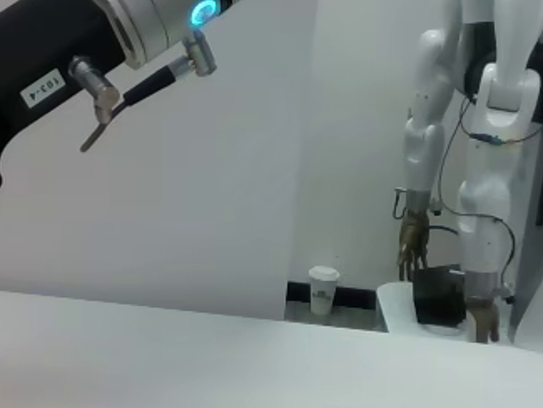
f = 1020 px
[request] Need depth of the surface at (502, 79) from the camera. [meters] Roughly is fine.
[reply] roughly 1.79 meters
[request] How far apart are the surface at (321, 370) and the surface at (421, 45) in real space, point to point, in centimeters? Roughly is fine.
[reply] roughly 168 centimeters
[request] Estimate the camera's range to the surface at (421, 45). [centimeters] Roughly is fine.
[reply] roughly 228 centimeters
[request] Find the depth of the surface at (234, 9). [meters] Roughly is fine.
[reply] roughly 0.74 meters
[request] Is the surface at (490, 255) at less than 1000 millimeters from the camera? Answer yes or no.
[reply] no
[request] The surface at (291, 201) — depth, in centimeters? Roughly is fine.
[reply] roughly 77 centimeters
